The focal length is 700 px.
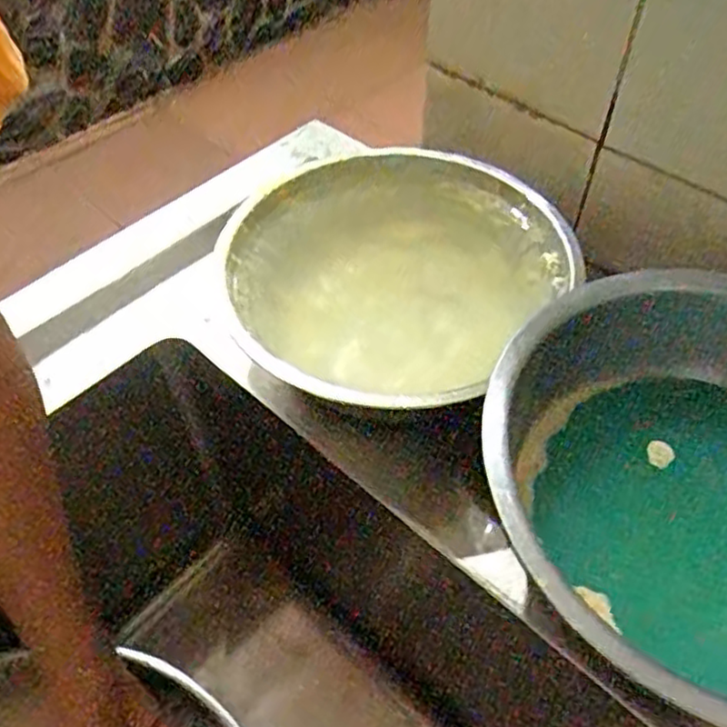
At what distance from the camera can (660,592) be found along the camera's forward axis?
0.456 m

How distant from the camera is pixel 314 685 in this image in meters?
0.588

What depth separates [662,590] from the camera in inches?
17.90

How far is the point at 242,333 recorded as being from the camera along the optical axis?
1.258 ft

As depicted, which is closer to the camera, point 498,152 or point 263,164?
point 498,152

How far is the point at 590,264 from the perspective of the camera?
41.4cm

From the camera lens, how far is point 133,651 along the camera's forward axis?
0.489 m

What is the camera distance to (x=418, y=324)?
437 mm

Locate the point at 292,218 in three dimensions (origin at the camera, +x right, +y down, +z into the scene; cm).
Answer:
(-4.8, -9.7, 47.2)

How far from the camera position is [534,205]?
0.447 m

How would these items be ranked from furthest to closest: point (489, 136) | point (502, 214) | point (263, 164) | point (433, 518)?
point (263, 164), point (489, 136), point (502, 214), point (433, 518)

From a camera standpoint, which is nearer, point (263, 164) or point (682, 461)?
point (682, 461)

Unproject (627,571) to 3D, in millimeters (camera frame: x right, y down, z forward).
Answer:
(175, 138, 467)

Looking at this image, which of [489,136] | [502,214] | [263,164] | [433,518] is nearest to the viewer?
[433,518]

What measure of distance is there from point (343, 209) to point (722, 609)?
1.154 feet

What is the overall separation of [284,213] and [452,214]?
112mm

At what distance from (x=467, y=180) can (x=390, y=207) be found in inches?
2.20

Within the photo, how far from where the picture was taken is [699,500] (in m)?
0.431

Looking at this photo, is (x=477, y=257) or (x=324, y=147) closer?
(x=477, y=257)

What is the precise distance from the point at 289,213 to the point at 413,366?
5.60 inches

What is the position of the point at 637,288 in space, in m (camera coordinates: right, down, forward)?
(0.148, -0.040, 0.379)

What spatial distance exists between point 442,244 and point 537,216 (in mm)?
63

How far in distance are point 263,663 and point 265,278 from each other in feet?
1.128
